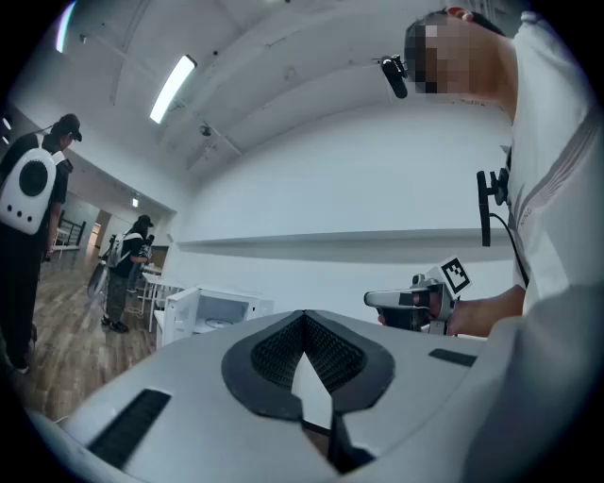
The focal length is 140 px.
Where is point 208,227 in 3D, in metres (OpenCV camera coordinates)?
(-1.317, -0.187, 1.755)

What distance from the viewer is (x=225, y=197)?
1810mm

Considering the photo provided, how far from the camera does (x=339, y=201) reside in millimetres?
954

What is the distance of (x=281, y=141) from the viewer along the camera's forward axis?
1676 mm

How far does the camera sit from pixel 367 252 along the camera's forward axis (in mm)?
896

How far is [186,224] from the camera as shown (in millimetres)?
2340

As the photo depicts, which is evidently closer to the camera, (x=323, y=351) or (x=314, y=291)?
(x=323, y=351)

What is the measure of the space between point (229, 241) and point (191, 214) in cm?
170.0

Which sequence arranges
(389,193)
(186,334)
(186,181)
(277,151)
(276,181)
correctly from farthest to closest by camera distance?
(186,181)
(277,151)
(276,181)
(389,193)
(186,334)

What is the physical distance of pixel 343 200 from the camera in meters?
0.942

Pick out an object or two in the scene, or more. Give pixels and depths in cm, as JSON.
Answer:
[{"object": "microwave", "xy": [216, 312], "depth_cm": 82.2}]

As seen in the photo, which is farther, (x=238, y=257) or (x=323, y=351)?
(x=238, y=257)

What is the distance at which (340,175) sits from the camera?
3.394 feet

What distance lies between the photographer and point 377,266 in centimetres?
83.8

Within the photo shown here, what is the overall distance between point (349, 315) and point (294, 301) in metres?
0.406

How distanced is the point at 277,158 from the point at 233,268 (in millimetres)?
1373

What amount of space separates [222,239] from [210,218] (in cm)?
59.6

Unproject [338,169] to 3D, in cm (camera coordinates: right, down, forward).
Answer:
(28.6, -58.6, 106.5)
